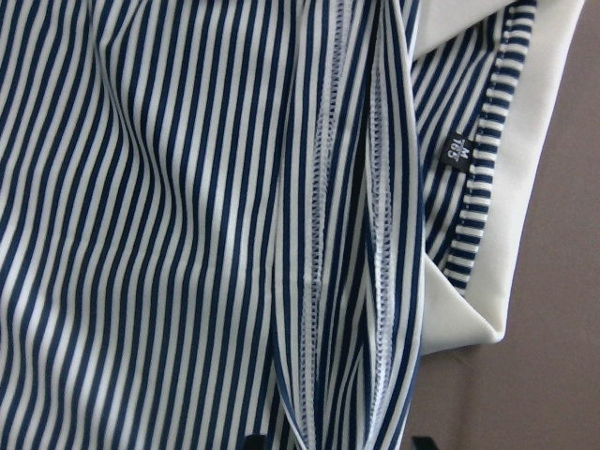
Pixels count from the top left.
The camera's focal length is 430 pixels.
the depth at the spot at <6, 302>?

approx. 0.183 metres

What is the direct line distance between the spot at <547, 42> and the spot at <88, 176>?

approx. 0.207 metres

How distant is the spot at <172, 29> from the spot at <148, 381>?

approx. 0.152 metres

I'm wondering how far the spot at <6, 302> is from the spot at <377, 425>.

approx. 0.163 metres

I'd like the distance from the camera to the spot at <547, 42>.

approx. 0.186 metres

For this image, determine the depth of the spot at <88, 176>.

approx. 0.189 metres

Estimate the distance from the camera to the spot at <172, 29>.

approx. 0.186 metres

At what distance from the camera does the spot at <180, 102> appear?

approx. 0.187 metres

